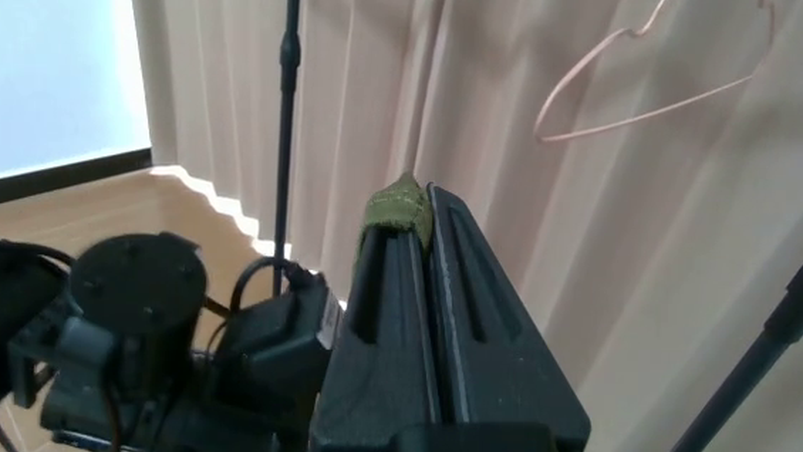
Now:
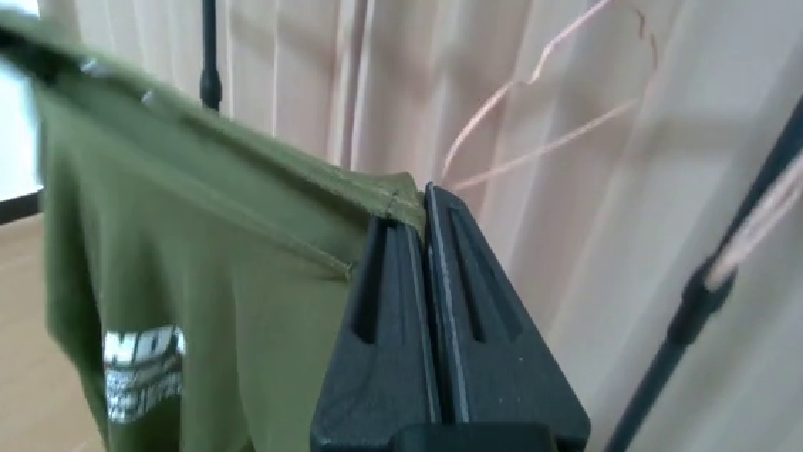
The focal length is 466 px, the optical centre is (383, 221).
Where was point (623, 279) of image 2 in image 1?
[706, 274]
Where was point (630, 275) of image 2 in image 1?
[714, 270]
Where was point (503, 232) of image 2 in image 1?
[575, 217]
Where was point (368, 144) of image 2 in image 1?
[439, 119]
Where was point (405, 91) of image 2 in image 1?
[482, 64]
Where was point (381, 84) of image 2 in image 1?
[458, 56]
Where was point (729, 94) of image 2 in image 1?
out of view
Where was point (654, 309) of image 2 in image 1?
[739, 309]
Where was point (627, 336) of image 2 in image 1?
[704, 336]
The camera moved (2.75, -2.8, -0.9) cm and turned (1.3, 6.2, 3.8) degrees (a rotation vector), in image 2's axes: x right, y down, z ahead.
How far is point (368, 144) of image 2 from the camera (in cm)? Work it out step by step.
Match in image 1: (439, 119)
Lens distortion: small
Without the rotation = (439, 119) rotated by (-1.3, -6.2, -3.8) degrees = (382, 129)
Shift in y = 129 − 144 = -15 px
Pixels from centre = 129 − 221 = -92 px
Depth = (focal length × move down − pixels from centre × move ahead) ÷ shift = (466 × (-2.8) − (-92) × (-0.9)) ÷ (-15) = (-1304.8 − 82.8) ÷ (-15) = -1387.6 ÷ (-15) = 92.5 cm
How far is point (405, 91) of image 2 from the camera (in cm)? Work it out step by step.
Match in image 1: (482, 64)
Lens distortion: small
Without the rotation = (482, 64) rotated by (-1.3, -6.2, -3.8) degrees = (420, 74)
Shift in y = 74 − 91 = -17 px
Pixels from centre = 74 − 221 = -147 px
Depth = (focal length × move down − pixels from centre × move ahead) ÷ shift = (466 × (-2.8) − (-147) × (-0.9)) ÷ (-17) = (-1304.8 − 132.3) ÷ (-17) = -1437.1 ÷ (-17) = 84.5 cm
